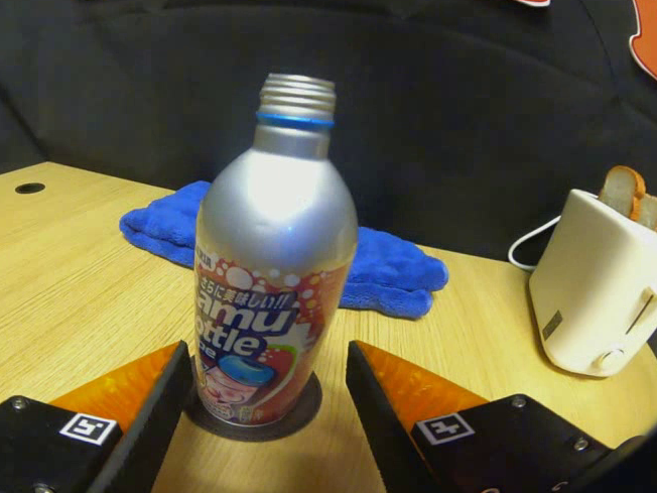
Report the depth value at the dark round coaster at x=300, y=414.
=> About 16.1 cm.
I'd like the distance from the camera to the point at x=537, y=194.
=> Somewhere near 37.5 cm.
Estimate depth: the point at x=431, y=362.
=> The depth is 22.9 cm.
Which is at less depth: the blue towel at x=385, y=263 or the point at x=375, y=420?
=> That would be the point at x=375, y=420.
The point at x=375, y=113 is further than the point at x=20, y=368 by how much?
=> 22.4 cm.
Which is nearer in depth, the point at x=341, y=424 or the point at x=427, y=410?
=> The point at x=427, y=410 is closer to the camera.
